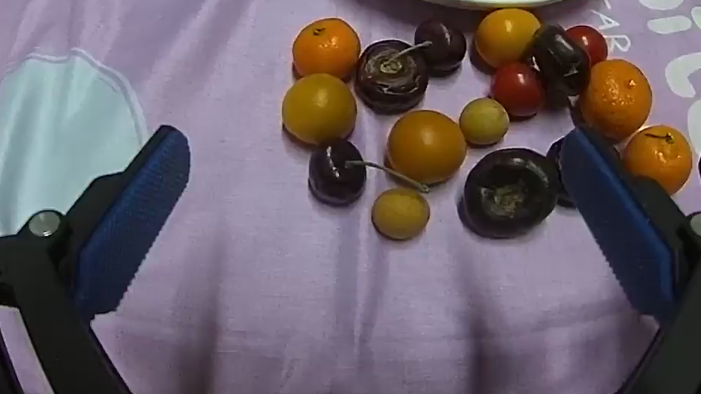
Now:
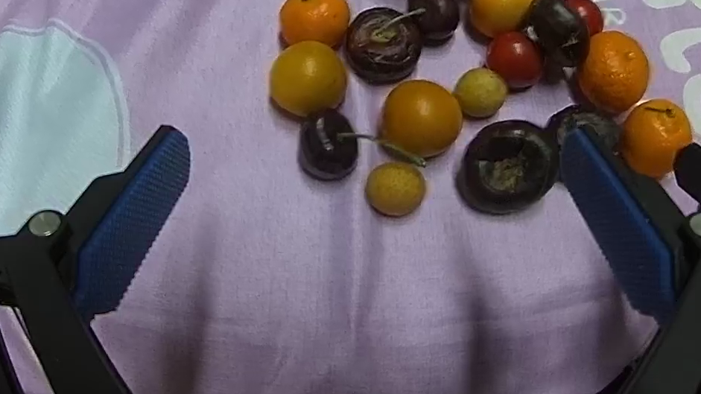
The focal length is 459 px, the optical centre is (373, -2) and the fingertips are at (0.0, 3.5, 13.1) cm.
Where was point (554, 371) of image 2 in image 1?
[554, 387]
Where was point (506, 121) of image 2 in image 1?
[508, 149]
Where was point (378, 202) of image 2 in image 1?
[384, 226]
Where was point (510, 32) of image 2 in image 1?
[514, 62]
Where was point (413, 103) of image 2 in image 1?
[418, 131]
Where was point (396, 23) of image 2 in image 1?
[404, 55]
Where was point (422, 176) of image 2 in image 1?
[426, 201]
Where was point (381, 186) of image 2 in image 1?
[386, 211]
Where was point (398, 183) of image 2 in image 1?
[402, 208]
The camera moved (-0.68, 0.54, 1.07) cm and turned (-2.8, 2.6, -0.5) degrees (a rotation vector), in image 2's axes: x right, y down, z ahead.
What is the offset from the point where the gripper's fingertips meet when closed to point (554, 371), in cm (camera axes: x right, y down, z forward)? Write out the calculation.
Match in image 1: (554, 387)
Lens distortion: large, but it mostly cancels out here
Corrected for the turn = (554, 387) rotated by (2.8, -2.6, 0.5) degrees = (521, 346)
Disparity in x = 521 - 554 = -33 px
Pixels from centre = 521 - 373 = 148 px
Depth = (focal length × move right - pixels from centre × move ahead) / disparity = (459 × (-0.68) - 148 × 1.07) / (-33) = (-312.12 - 158.36) / (-33) = -470.48 / (-33) = 14.3 cm
Right of the camera ≈ 8.2 cm
Down from the camera ≈ 16.9 cm
Offset = (right, down, depth) - fingertips = (8.2, 16.9, 14.3) - (0.0, 3.5, 13.1) = (8.2, 13.4, 1.2) cm
Would the fingertips close on that exact spot? no
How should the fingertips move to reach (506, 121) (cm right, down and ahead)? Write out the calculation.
Match in image 1: (508, 149)
Lens distortion: large, but it mostly cancels out here
Corrected for the turn = (508, 149) rotated by (2.8, -2.6, 0.5) degrees = (483, 124)
Disparity in x = 483 - 506 = -23 px
Pixels from centre = 483 - 373 = 110 px
Depth = (focal length × move right - pixels from centre × move ahead) / disparity = (459 × (-0.68) - 110 × 1.07) / (-23) = (-312.12 - 117.7) / (-23) = -429.82 / (-23) = 18.7 cm
Right of the camera ≈ 5.7 cm
Down from the camera ≈ 5.3 cm
Offset = (right, down, depth) - fingertips = (5.7, 5.3, 18.7) - (0.0, 3.5, 13.1) = (5.7, 1.8, 5.6) cm
Would the fingertips close on that exact spot? no
